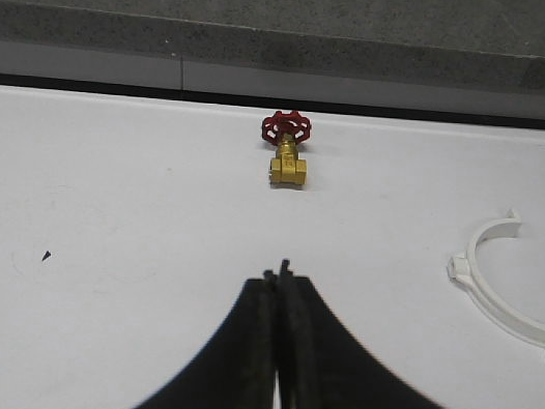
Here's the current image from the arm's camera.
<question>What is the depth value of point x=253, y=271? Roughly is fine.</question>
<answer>42 cm</answer>
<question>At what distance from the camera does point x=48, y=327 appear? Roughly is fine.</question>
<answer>37 cm</answer>
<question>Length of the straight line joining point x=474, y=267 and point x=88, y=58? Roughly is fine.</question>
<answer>44 cm</answer>
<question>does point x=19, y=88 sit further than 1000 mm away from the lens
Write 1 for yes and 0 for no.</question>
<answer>0</answer>
